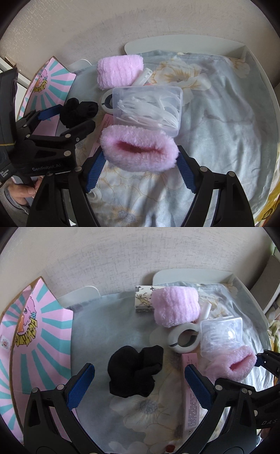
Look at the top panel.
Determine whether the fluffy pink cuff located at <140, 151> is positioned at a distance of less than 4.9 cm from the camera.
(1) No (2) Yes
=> 1
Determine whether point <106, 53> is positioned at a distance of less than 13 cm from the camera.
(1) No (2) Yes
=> 1
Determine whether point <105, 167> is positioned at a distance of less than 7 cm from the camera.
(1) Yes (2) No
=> 2
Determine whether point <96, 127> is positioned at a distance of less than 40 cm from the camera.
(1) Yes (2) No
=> 1
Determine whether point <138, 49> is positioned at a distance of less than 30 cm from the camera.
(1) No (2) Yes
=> 2
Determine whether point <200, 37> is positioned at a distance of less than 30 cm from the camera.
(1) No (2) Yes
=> 2
